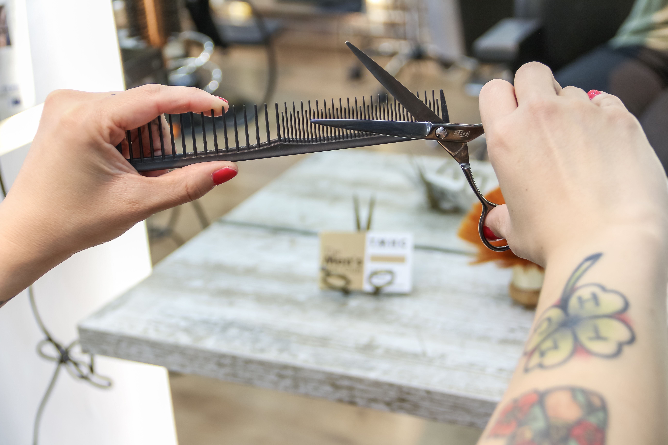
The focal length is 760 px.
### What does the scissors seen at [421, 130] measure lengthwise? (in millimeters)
141 mm

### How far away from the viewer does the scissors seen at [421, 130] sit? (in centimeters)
40.9 cm

